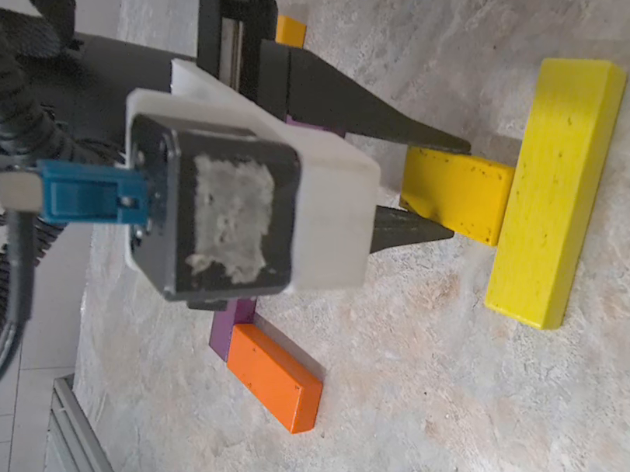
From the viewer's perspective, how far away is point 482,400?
213 millimetres

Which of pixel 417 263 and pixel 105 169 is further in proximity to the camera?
pixel 417 263

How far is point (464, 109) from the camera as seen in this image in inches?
9.39

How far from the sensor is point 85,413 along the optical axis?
711 millimetres

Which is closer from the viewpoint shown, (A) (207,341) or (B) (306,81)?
(B) (306,81)

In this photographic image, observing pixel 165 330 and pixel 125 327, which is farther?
pixel 125 327

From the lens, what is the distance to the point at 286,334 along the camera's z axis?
35.2 cm

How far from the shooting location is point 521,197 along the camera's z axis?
7.46 inches

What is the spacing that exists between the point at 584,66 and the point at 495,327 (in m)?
0.103

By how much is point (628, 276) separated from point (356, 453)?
0.177 metres

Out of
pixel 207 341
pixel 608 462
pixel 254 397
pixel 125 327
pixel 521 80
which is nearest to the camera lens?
pixel 608 462

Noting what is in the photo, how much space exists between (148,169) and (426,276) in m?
0.152

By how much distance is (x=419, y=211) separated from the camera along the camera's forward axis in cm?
23.9

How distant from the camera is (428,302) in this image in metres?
0.246

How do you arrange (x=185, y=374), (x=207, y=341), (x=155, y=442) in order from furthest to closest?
(x=155, y=442), (x=185, y=374), (x=207, y=341)

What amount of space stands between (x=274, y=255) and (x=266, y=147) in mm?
23

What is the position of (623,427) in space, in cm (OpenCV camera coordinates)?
(10.8, 6.3, 16.0)

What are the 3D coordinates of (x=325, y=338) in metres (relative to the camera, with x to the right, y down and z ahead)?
(0.009, 0.058, 0.315)

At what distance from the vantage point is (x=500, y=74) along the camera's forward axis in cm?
22.3

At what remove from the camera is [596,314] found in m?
0.173

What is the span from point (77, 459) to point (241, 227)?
682 millimetres

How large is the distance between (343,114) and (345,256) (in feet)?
0.309

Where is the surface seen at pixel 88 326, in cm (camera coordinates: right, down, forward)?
(-25.7, 10.6, 72.4)
